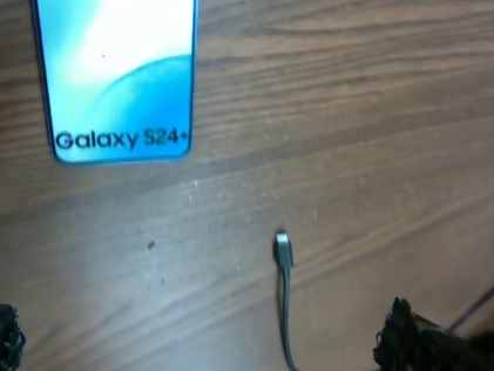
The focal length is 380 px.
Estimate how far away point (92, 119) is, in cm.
19.6
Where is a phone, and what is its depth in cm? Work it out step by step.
Pixel: (114, 25)
Opposite edges: (41, 71), (194, 71)
Apparent size = 194 - 41 = 153 px
Real size ≈ 7.5 cm
Depth = focal length · real size / apparent size = 380 · 7.5 / 153 = 18.6 cm
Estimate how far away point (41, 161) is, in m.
0.206
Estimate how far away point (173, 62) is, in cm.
19.5
